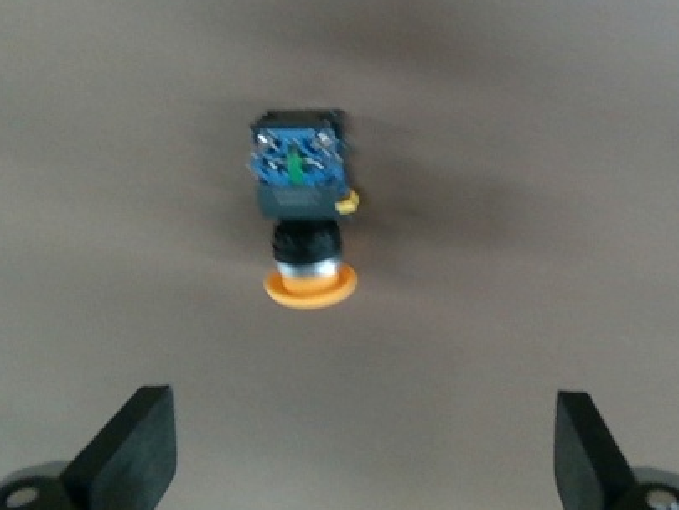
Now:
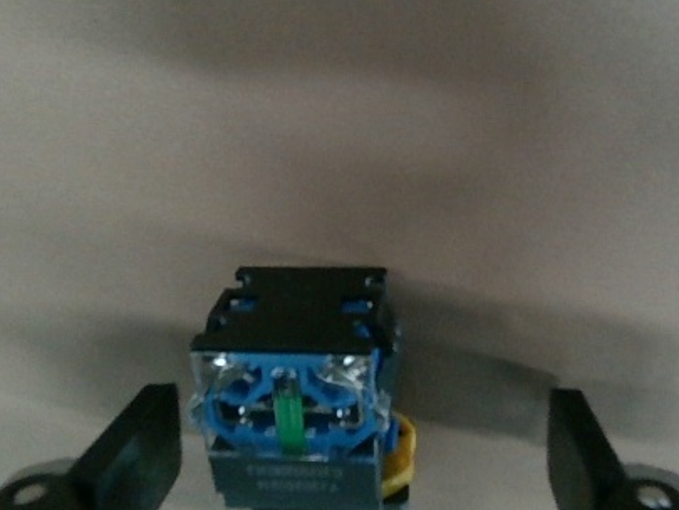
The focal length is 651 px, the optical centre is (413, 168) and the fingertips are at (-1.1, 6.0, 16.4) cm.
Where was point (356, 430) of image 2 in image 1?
[326, 173]
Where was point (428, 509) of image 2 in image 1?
[369, 256]
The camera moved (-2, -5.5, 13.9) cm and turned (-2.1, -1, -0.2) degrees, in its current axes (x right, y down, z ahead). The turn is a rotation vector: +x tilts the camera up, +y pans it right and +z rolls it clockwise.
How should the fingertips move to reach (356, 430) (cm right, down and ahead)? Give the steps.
Match in image 1: (326, 173)
Lens distortion: small
With the camera's turn undone = (326, 173) rotated by (2.1, 1, 0.2) degrees = (338, 149)
Shift in y = 149 - 430 = -281 px
Pixels from centre = 149 - 168 = -19 px
Depth = (focal length * move down - pixels from centre * move ahead) / shift = (651 * (-5.5) - (-19) * 13.9) / (-281) = (-3580.5 - (-264.1)) / (-281) = -3316.4 / (-281) = 11.8 cm
Right of the camera = (x - centre x) * depth / focal length = (356 - 413) * 11.8 / 651 = -1.0 cm
Down from the camera = (y - centre y) * depth / focal length = (430 - 168) * 11.8 / 651 = 4.7 cm
Offset = (right, down, depth) - fingertips = (-1.0, 4.7, 11.8) - (-1.1, 6.0, 16.4) = (0.1, -1.3, -4.6) cm
Between the fingers? maybe
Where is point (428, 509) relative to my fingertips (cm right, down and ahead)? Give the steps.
Match in image 1: (369, 256)
Lens distortion: small
With the camera's turn undone = (369, 256) rotated by (2.1, 1, 0.2) degrees = (380, 232)
Shift in y = 232 - 509 = -277 px
Pixels from centre = 232 - 168 = 64 px
Depth = (focal length * move down - pixels from centre * move ahead) / shift = (651 * (-5.5) - 64 * 13.9) / (-277) = (-3580.5 - 889.6) / (-277) = -4470.1 / (-277) = 16.1 cm
Right of the camera = (x - centre x) * depth / focal length = (428 - 413) * 16.1 / 651 = 0.4 cm
Down from the camera = (y - centre y) * depth / focal length = (509 - 168) * 16.1 / 651 = 8.4 cm
Offset = (right, down, depth) - fingertips = (0.4, 8.4, 16.1) - (-1.1, 6.0, 16.4) = (1.5, 2.4, -0.3) cm
Between the fingers? no
